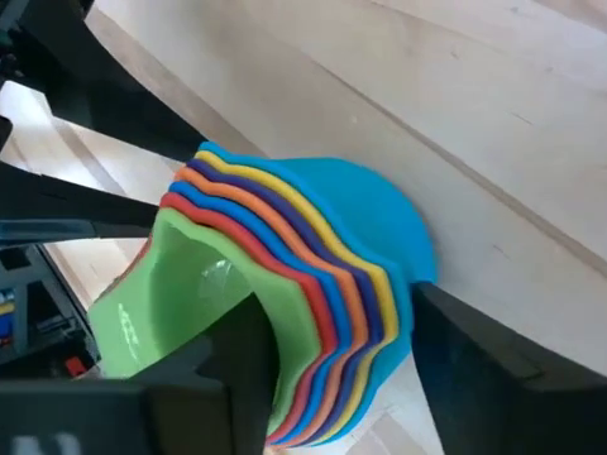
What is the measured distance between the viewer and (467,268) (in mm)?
129

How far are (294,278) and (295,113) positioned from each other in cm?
8.9

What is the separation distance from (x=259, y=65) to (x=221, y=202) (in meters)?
0.087

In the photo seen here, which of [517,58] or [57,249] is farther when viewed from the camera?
[57,249]

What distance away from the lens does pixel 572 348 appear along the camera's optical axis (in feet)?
0.374

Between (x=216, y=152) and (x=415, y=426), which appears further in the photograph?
(x=415, y=426)

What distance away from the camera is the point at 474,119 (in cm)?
11.8

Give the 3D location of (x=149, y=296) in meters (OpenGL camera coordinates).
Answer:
(-0.043, -0.020, -0.116)

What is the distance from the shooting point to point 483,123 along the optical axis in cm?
11.7

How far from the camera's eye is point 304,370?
0.094 metres

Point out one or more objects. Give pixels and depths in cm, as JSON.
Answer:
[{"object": "green cup", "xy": [170, 297], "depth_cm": 11.8}]

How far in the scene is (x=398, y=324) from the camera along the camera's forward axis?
10.2cm

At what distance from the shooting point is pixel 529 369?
61 mm

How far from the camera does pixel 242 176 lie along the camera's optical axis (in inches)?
4.23

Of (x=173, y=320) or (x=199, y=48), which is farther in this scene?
(x=199, y=48)

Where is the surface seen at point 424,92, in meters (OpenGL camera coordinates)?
(0.037, 0.042, -0.126)

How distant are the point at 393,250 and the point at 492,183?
3.5 cm

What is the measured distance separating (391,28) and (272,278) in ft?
0.295
